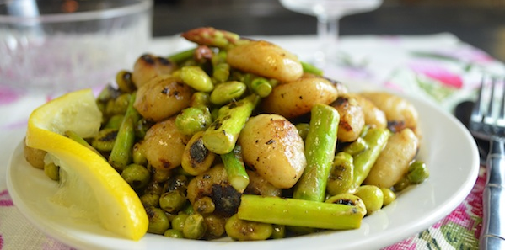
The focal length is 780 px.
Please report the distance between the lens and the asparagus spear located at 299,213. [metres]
Somewhere near 0.289 metres.
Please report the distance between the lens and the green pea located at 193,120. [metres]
Somewhere near 0.316 metres.
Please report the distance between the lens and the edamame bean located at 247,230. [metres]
Somewhere near 0.288 metres.
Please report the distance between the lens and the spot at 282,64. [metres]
Somewhere near 0.339 metres.
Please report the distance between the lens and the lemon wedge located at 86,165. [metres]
Somewhere near 0.292 metres.
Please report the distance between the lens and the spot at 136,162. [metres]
Somewhere near 0.327 metres.
